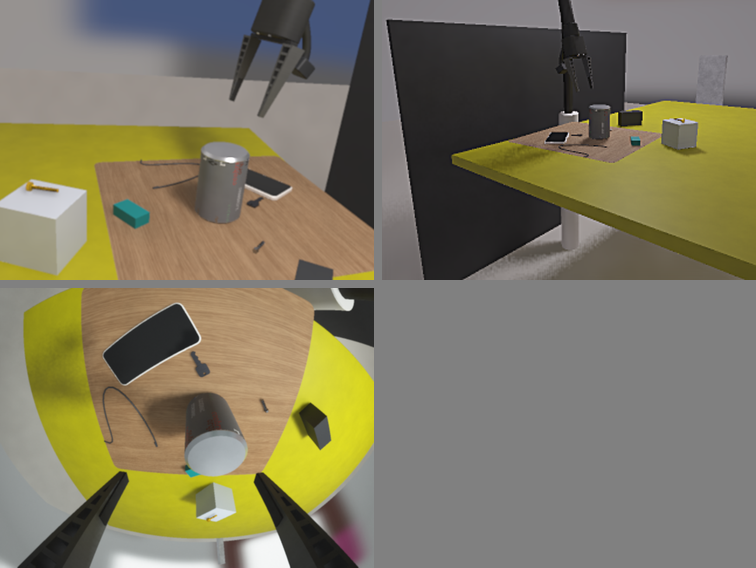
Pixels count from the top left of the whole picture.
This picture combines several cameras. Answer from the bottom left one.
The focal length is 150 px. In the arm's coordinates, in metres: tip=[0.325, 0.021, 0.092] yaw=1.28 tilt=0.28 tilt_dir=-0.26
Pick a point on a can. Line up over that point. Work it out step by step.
Can: pixel (213, 437)
Going straight down, the gripper lands at: (190, 389)
Gap right in the picture ≈ 0.021 m
Gap up in the picture ≈ -0.008 m
Picture right, in the arm's axes = (cos(yaw), sin(yaw)) = (cos(1.28), sin(1.28)) = (0.287, 0.958)
Picture up, in the arm's axes = (-sin(yaw), cos(yaw)) = (-0.958, 0.287)
Move = gap right * picture right + gap up * picture up = 0.021 * (0.287, 0.958) + (-0.008) * (-0.958, 0.287) = (0.014, 0.018) m
New position = tip + move = (0.325, 0.021) + (0.014, 0.018) = (0.339, 0.039) m
Length of the move = sqrt(0.014^2 + 0.018^2) = 0.023 m
Lined up before the move (within 0.02 m)? 0.023 >= 0.02, so no
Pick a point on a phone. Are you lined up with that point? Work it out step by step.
Phone: pixel (151, 343)
Going straight down, the gripper lands at: (190, 389)
Gap right in the picture ≈ -0.055 m
Gap up in the picture ≈ 0.075 m
Picture right, in the arm's axes = (cos(yaw), sin(yaw)) = (cos(1.28), sin(1.28)) = (0.287, 0.958)
Picture up, in the arm's axes = (-sin(yaw), cos(yaw)) = (-0.958, 0.287)
Move = gap right * picture right + gap up * picture up = -0.055 * (0.287, 0.958) + 0.075 * (-0.958, 0.287) = (-0.088, -0.031) m
New position = tip + move = (0.325, 0.021) + (-0.088, -0.031) = (0.237, -0.010) m
Length of the move = sqrt((-0.088)^2 + (-0.031)^2) = 0.093 m
Lined up (within 0.02 m)? 0.093 >= 0.02, so no
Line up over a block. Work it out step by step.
Block: pixel (316, 425)
Going straight down, the gripper lands at: (190, 389)
Gap right in the picture ≈ 0.232 m
Gap up in the picture ≈ -0.029 m
Picture right, in the arm's axes = (cos(yaw), sin(yaw)) = (cos(1.28), sin(1.28)) = (0.287, 0.958)
Picture up, in the arm's axes = (-sin(yaw), cos(yaw)) = (-0.958, 0.287)
Move = gap right * picture right + gap up * picture up = 0.232 * (0.287, 0.958) + (-0.029) * (-0.958, 0.287) = (0.094, 0.214) m
New position = tip + move = (0.325, 0.021) + (0.094, 0.214) = (0.419, 0.235) m
Length of the move = sqrt(0.094^2 + 0.214^2) = 0.234 m
Lined up before the move (within 0.02 m)? 0.234 >= 0.02, so no
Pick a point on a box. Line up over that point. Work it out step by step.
Box: pixel (215, 502)
Going straight down, the gripper lands at: (190, 389)
Gap right in the picture ≈ 0.062 m
Gap up in the picture ≈ -0.251 m
Picture right, in the arm's axes = (cos(yaw), sin(yaw)) = (cos(1.28), sin(1.28)) = (0.287, 0.958)
Picture up, in the arm's axes = (-sin(yaw), cos(yaw)) = (-0.958, 0.287)
Move = gap right * picture right + gap up * picture up = 0.062 * (0.287, 0.958) + (-0.251) * (-0.958, 0.287) = (0.258, -0.013) m
New position = tip + move = (0.325, 0.021) + (0.258, -0.013) = (0.583, 0.008) m
Length of the move = sqrt(0.258^2 + (-0.013)^2) = 0.258 m
Lined up before the move (within 0.02 m)? 0.258 >= 0.02, so no
